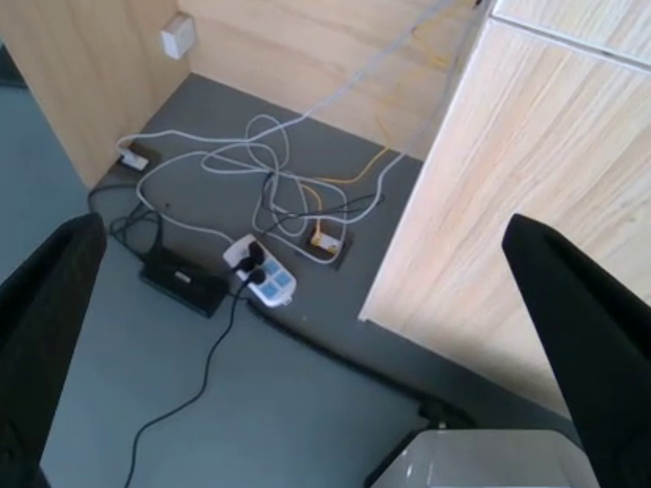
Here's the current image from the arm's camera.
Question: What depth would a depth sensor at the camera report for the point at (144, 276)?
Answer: 104.8 centimetres

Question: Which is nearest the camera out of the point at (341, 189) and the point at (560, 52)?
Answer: the point at (560, 52)

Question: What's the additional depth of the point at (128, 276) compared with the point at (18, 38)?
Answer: 23.4 centimetres

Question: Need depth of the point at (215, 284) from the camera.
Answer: 106.7 centimetres

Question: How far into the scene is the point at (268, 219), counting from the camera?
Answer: 115.4 centimetres

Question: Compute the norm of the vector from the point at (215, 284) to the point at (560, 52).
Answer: 77.5 centimetres

